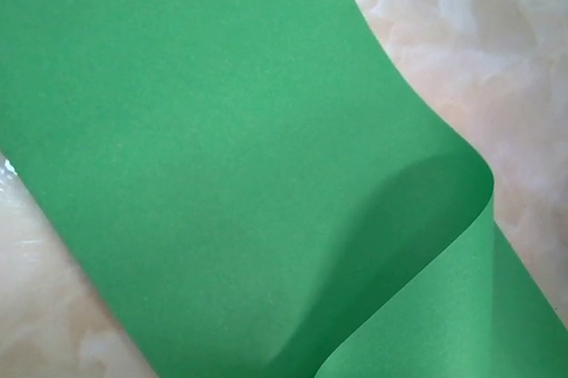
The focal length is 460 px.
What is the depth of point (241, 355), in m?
0.10
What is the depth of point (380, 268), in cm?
11.1
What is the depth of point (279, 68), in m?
0.11
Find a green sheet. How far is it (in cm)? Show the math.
Position in the image: (274, 215)
Edge pixels: (147, 360), (463, 140)
Size in the image = sqrt((463 - 147)^2 + (360 - 140)^2) = 385 px
True size: about 9.6 cm
Distance from the camera = focal length * true size / size in the image = 460 * 9.6 / 385 = 11.5 cm
